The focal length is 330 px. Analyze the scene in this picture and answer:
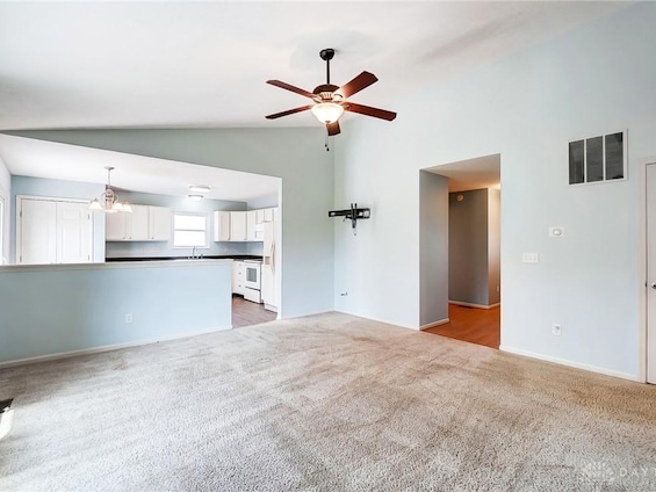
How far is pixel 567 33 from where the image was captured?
346cm

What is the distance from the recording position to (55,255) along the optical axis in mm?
6238

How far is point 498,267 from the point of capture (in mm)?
6946

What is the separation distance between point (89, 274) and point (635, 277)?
5.88 metres

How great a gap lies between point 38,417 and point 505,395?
373 cm

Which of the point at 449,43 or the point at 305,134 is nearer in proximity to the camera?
the point at 449,43

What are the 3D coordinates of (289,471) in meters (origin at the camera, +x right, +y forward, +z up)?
(-0.22, 1.91, -1.30)

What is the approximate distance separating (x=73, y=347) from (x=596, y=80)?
21.0 feet

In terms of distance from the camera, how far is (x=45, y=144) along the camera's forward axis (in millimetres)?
3897

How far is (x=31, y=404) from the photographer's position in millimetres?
2754

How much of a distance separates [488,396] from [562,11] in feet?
12.0

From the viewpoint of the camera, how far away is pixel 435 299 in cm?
528

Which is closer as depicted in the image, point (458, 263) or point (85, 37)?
point (85, 37)

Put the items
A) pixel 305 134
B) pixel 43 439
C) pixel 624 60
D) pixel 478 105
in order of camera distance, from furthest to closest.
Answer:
pixel 305 134 > pixel 478 105 > pixel 624 60 > pixel 43 439

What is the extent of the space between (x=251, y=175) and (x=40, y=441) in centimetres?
417

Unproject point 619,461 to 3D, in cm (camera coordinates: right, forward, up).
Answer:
(175, 194, -130)

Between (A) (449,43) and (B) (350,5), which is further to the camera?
(A) (449,43)

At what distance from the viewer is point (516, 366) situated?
3.50 meters

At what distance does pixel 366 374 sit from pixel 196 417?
158cm

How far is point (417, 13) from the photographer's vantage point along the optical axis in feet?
9.39

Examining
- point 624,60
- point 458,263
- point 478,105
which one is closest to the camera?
point 624,60

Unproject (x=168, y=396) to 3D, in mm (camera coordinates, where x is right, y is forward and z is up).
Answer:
(-1363, 2878, -1293)

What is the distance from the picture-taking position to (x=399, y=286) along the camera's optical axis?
206 inches
